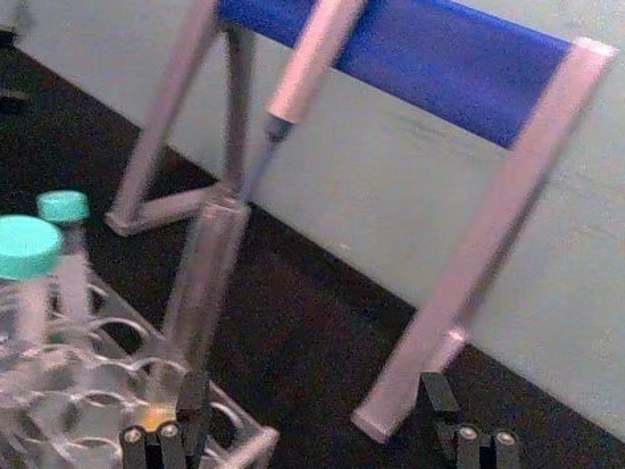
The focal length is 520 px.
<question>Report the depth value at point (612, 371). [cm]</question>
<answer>44.5 cm</answer>
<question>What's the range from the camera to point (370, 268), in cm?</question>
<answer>54.9 cm</answer>
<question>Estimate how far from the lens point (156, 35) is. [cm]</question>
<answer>63.7 cm</answer>
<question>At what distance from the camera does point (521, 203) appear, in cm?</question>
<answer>30.8 cm</answer>
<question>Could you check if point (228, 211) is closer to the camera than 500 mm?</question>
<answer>yes</answer>
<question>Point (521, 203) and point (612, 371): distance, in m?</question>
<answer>0.230 m</answer>
